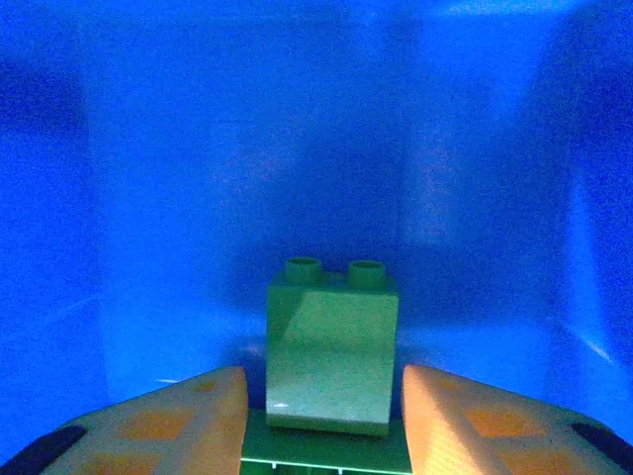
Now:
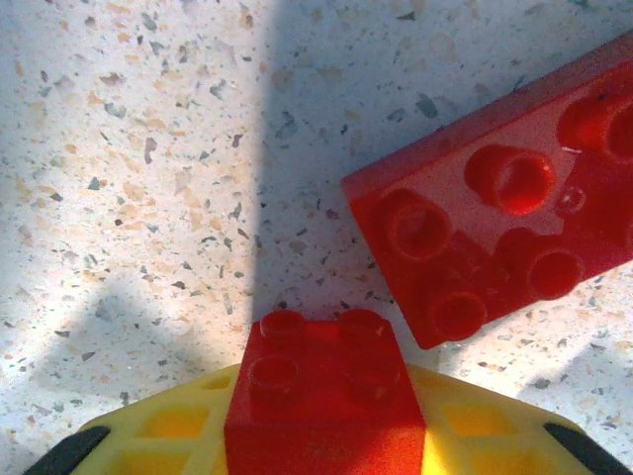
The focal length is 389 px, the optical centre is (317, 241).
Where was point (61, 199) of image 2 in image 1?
out of view
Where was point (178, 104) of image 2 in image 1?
out of view
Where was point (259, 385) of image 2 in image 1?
moved
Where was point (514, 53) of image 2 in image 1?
out of view
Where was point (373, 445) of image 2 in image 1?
out of view
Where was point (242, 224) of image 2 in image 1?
out of view
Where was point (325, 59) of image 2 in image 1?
out of view
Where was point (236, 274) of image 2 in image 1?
out of view
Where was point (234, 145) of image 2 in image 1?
out of view
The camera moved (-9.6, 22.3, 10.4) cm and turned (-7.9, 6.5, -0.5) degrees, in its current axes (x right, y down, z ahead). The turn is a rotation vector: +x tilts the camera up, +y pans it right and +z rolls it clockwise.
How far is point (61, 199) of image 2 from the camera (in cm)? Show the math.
Same point in image 1: out of view, so can't triangulate
Estimated depth ≈ 7.8 cm
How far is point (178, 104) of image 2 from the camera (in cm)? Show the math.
Same point in image 1: out of view, so can't triangulate
Estimated depth ≈ 7.3 cm
